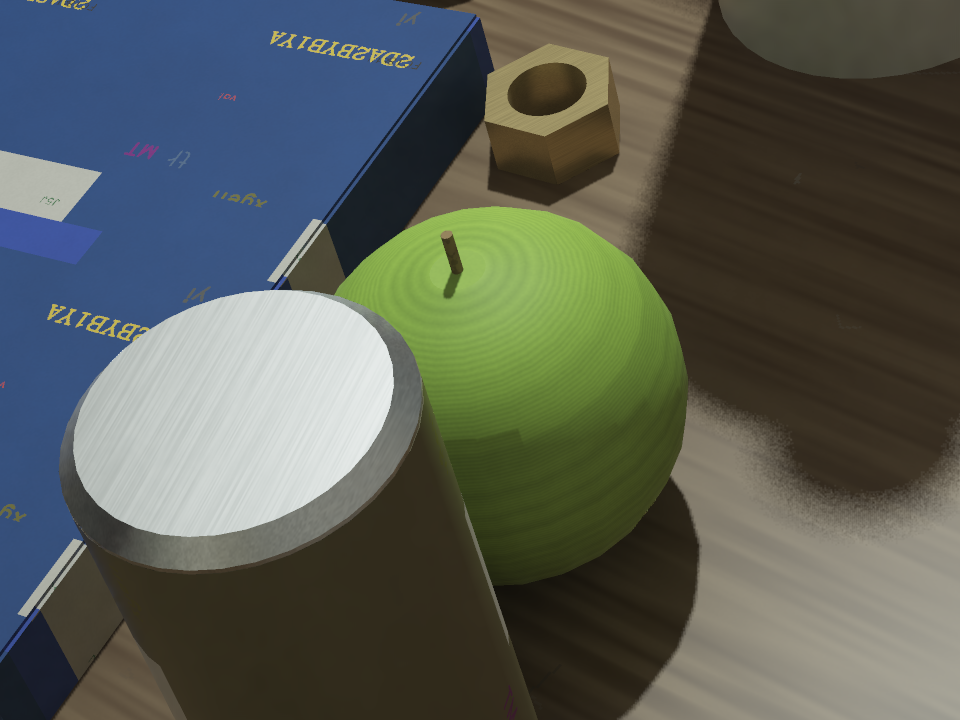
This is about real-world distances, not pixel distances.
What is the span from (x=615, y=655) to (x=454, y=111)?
0.18 metres

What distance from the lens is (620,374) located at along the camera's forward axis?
0.52 m

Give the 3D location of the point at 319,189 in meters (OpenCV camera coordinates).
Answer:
(-0.040, -0.042, 0.626)

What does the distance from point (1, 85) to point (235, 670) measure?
29.0cm

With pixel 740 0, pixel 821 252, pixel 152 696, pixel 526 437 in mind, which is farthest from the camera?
pixel 740 0

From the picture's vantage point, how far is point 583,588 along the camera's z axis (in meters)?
0.56

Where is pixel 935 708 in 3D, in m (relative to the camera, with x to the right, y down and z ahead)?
(0.092, 0.071, 0.513)

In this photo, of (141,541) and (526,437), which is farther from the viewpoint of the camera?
(526,437)

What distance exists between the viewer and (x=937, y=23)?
640 millimetres

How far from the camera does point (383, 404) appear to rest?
434mm

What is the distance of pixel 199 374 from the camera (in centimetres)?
44.9

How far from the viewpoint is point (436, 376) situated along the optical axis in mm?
510

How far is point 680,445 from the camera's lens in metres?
0.54

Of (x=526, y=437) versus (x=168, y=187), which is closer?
(x=526, y=437)

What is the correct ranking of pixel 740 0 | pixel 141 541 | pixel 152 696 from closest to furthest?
pixel 141 541
pixel 152 696
pixel 740 0

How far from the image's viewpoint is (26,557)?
561 mm

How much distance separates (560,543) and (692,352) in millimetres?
91

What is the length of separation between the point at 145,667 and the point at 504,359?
0.12 m

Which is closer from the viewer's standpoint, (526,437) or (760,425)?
(526,437)

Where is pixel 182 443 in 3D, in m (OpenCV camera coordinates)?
(-0.051, 0.014, 0.438)

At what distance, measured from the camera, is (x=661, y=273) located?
0.62m

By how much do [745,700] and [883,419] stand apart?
81mm

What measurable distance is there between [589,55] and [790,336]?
106mm
